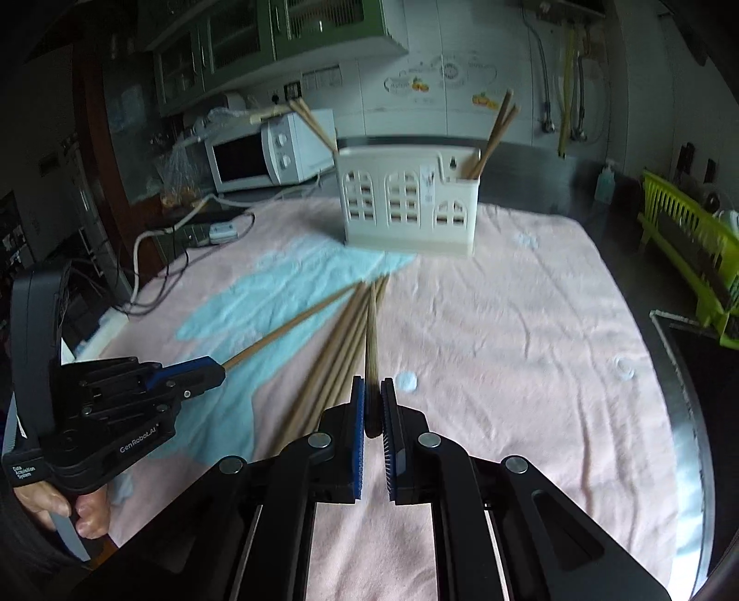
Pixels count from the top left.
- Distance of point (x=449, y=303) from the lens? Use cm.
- 30.1 centimetres.
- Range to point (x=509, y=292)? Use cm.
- 30.5 centimetres.
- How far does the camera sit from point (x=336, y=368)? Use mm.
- 246 millimetres.
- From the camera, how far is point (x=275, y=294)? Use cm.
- 34.9 centimetres.
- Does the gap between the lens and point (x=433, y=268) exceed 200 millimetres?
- Yes.
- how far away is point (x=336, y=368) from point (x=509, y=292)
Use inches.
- 8.4 inches.
